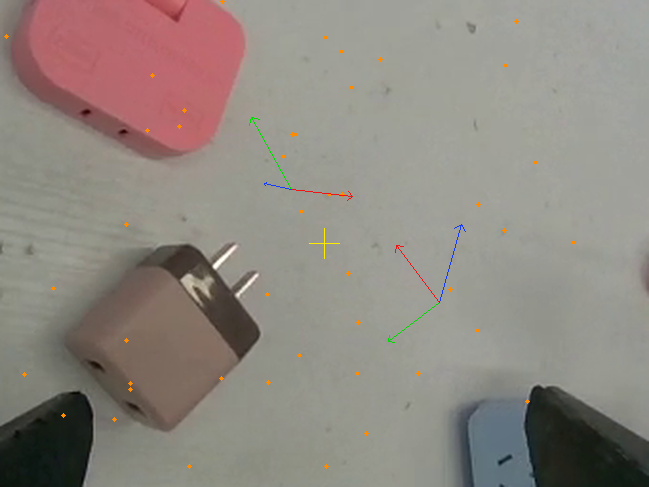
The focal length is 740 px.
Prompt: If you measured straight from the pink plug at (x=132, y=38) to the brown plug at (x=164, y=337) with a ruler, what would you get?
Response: Somewhere around 3.6 inches.

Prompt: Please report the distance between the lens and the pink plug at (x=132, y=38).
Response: Roughly 8.9 inches.

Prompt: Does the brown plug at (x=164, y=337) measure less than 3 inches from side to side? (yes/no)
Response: Yes

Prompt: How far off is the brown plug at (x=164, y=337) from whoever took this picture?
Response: The brown plug at (x=164, y=337) sits about 8.7 inches away.

